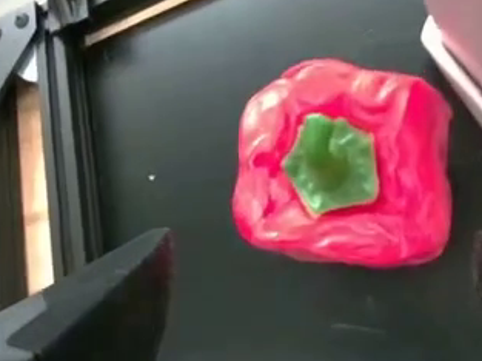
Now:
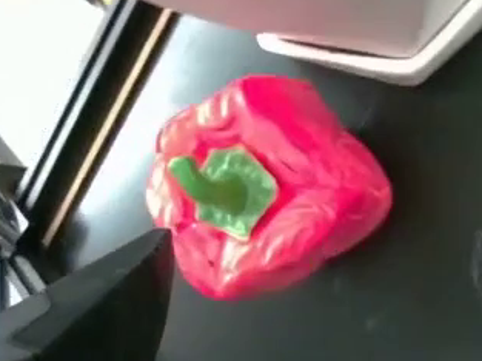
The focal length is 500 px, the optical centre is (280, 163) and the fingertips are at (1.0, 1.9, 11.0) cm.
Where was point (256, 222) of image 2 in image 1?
[333, 209]
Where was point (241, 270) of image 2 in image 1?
[289, 236]
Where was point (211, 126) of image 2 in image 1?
[359, 99]
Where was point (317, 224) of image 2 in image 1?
[386, 250]
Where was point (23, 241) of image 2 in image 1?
[70, 27]
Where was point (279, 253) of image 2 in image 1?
[334, 247]
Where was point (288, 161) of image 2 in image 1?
[404, 182]
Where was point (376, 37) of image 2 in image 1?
out of view
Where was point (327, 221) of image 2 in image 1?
[396, 254]
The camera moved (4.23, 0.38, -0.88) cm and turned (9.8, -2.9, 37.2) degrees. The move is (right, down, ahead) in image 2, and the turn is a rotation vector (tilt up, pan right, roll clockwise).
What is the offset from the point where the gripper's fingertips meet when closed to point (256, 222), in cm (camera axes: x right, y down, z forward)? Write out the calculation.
In image 1: (333, 209)
Lens distortion: small
Corrected for the turn = (333, 209) rotated by (-9.8, 2.9, -37.2) degrees = (404, 241)
Disparity in x = 404 - 256 = 148 px
Pixels from centre = 404 - 280 = 124 px
Depth = (focal length * move right - pixels from centre * move ahead) / disparity = (500 * 4.23 - 124 * (-0.88)) / 148 = (2115 - (-109.12)) / 148 = 2224.12 / 148 = 15.0 cm
Right of the camera = (x - centre x) * depth / focal length = (256 - 280) * 15.0 / 500 = -0.7 cm
Down from the camera = (y - centre y) * depth / focal length = (222 - 163) * 15.0 / 500 = 1.8 cm
Offset = (right, down, depth) - fingertips = (-0.7, 1.8, 15.0) - (1.0, 1.9, 11.0) = (-1.7, -0.1, 4.0) cm
Between the fingers? no
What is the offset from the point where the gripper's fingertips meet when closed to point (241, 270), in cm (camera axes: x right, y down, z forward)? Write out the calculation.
In image 1: (289, 236)
Lens distortion: small
Corrected for the turn = (289, 236) rotated by (-9.8, 2.9, -37.2) degrees = (385, 291)
Disparity in x = 385 - 241 = 144 px
Pixels from centre = 385 - 280 = 105 px
Depth = (focal length * move right - pixels from centre * move ahead) / disparity = (500 * 4.23 - 105 * (-0.88)) / 144 = (2115 - (-92.4)) / 144 = 2207.4 / 144 = 15.3 cm
Right of the camera = (x - centre x) * depth / focal length = (241 - 280) * 15.3 / 500 = -1.2 cm
Down from the camera = (y - centre y) * depth / focal length = (270 - 163) * 15.3 / 500 = 3.3 cm
Offset = (right, down, depth) - fingertips = (-1.2, 3.3, 15.3) - (1.0, 1.9, 11.0) = (-2.2, 1.4, 4.3) cm
Between the fingers? no
